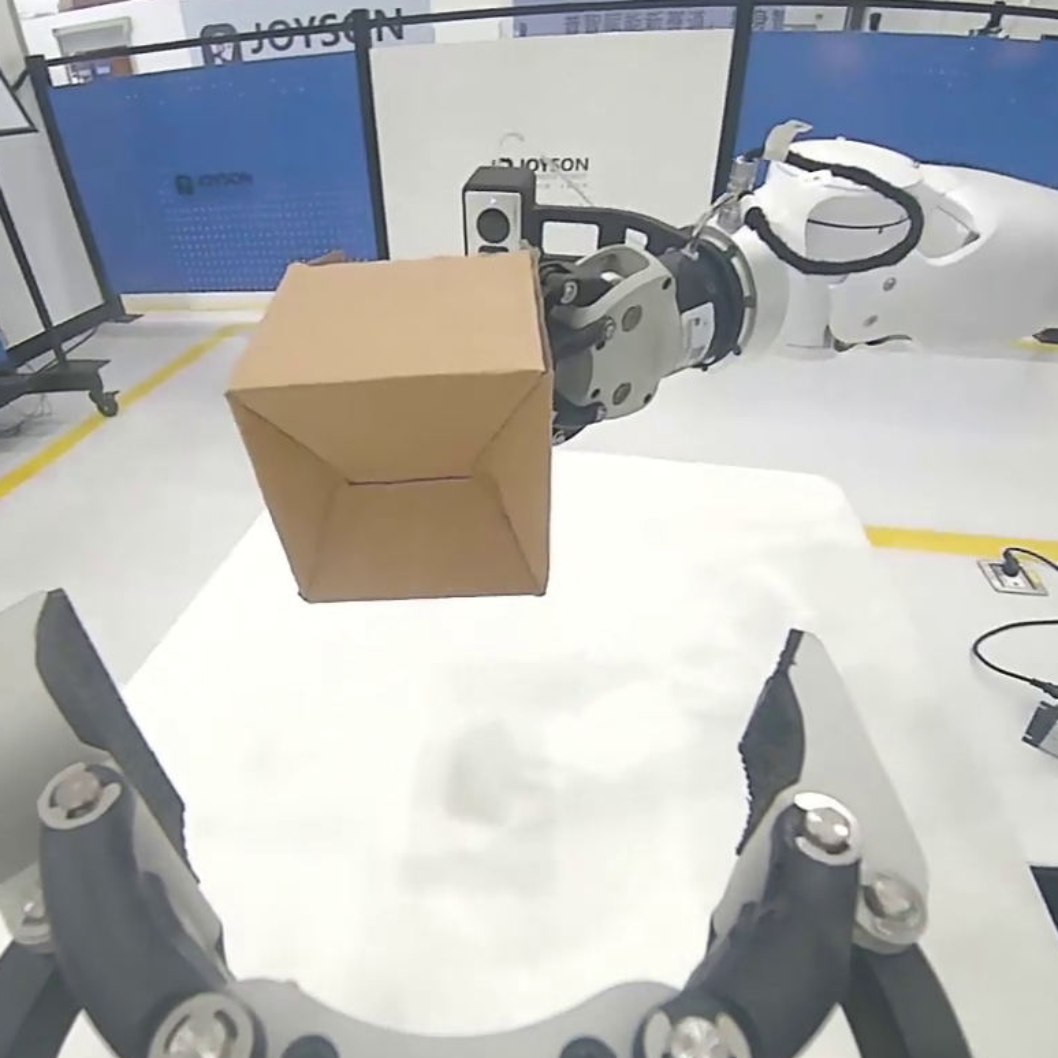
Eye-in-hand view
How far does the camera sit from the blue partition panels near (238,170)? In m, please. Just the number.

2.817

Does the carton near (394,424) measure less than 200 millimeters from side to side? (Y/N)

Y

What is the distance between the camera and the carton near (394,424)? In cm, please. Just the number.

17.4

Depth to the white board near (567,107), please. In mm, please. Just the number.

2454

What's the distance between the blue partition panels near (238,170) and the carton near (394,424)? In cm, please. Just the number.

338.8

